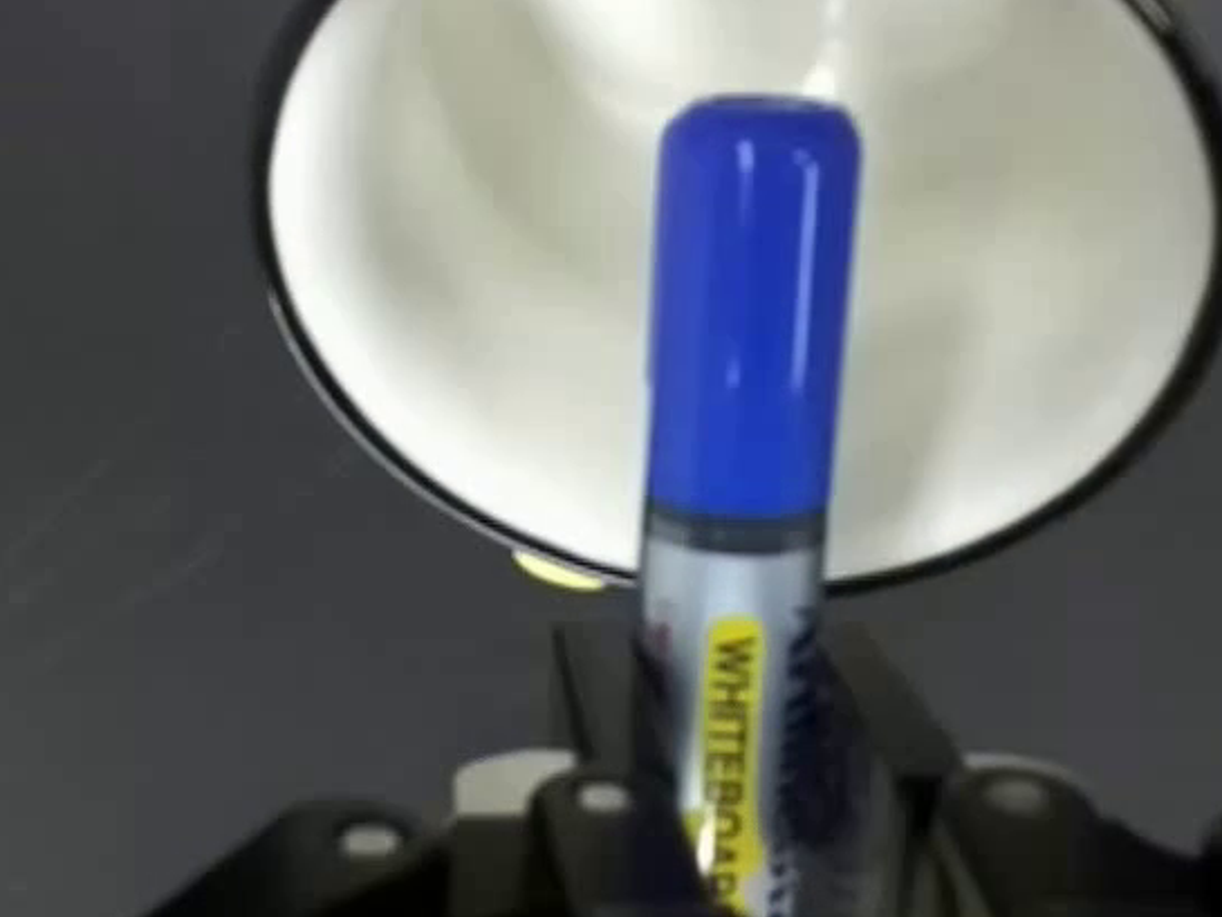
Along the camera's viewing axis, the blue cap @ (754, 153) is 0.14 m out.
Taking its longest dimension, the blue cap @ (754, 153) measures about 0.04 m.
